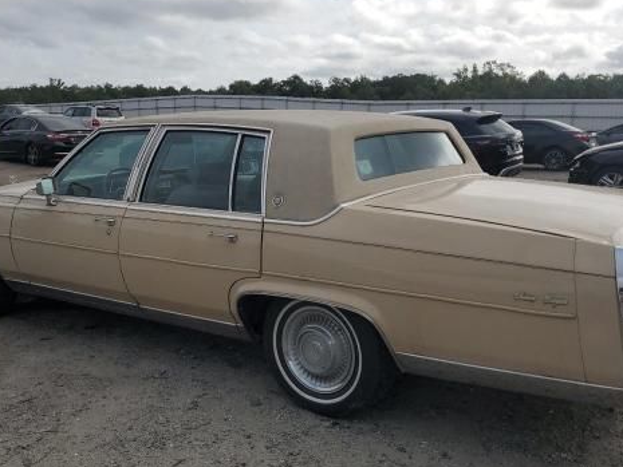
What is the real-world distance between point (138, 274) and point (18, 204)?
138cm

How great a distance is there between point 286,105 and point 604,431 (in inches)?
1331

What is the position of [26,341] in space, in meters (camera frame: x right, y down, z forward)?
(-2.03, 0.77, 5.04)

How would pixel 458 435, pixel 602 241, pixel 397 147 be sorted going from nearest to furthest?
1. pixel 602 241
2. pixel 458 435
3. pixel 397 147

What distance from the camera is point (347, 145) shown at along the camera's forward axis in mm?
3811

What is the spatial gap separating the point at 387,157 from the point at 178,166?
125cm

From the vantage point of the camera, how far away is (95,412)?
12.7ft

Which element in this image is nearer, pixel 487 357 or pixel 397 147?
pixel 487 357

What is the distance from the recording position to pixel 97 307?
4.76 m

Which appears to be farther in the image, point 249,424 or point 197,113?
point 197,113

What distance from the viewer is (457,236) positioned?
3115 mm

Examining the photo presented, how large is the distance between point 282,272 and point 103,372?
1561 mm

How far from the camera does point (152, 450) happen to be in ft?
11.3

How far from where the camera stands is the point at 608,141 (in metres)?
19.7

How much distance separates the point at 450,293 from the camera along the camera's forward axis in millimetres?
3111

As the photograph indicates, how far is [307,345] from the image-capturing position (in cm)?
378

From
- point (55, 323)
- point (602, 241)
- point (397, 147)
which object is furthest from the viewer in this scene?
point (55, 323)

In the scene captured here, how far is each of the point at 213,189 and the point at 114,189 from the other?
0.85m

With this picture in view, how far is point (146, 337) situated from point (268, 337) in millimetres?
1538

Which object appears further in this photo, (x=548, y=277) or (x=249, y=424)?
(x=249, y=424)

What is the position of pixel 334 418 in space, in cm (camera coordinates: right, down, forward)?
(12, 98, 373)

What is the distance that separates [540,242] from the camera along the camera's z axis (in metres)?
2.93

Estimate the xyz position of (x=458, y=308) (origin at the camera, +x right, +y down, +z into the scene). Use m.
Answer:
(0.64, 0.33, 3.10)
